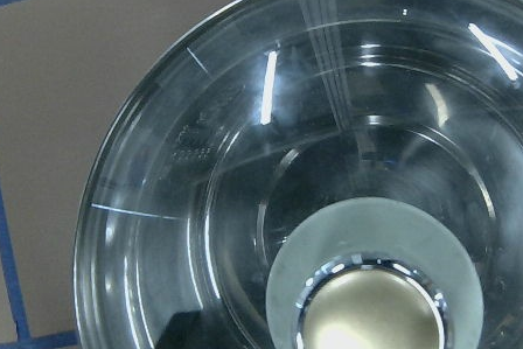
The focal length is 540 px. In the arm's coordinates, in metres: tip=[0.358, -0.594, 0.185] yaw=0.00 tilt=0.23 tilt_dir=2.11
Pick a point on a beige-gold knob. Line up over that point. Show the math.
Beige-gold knob: pixel (372, 329)
Where the gripper would land: (362, 320)
Error right in the picture ~ 0.004 m
Error up in the picture ~ 0.001 m
Picture right, in the arm's axes = (cos(yaw), sin(yaw)) = (cos(0.00), sin(0.00)) = (1.000, 0.000)
Picture up, in the arm's axes = (-sin(yaw), cos(yaw)) = (0.000, 1.000)
Move = error right * picture right + error up * picture up = 0.004 * (1.000, 0.000) + 0.001 * (0.000, 1.000) = (0.004, 0.001) m
Target = tip + move = (0.358, -0.594) + (0.004, 0.001) = (0.362, -0.593) m
Distance to move = sqrt(0.004**2 + 0.001**2) = 0.004 m
Already lined up (within 0.02 m)? 0.004 < 0.02, so yes
